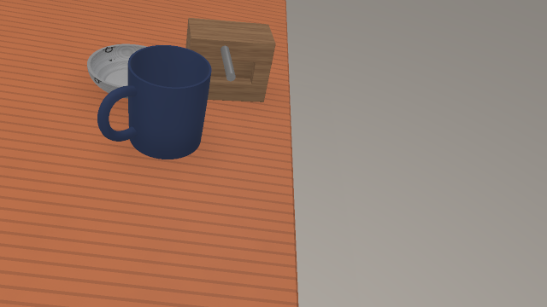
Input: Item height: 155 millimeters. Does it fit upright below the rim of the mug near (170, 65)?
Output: No.
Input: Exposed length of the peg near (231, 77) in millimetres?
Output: Approx. 55 millimeters.
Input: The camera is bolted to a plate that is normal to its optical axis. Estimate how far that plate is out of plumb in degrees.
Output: Approx. 39 degrees.
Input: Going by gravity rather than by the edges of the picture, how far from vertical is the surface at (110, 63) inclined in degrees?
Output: Approx. 43 degrees.
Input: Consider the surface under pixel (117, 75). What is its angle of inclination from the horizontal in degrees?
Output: Approx. 1 degree.
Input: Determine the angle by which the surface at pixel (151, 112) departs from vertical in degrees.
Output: Approx. 1 degree.
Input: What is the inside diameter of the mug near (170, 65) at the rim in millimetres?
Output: Approx. 72 millimeters.
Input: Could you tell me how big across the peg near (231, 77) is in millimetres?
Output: Approx. 9 millimeters.
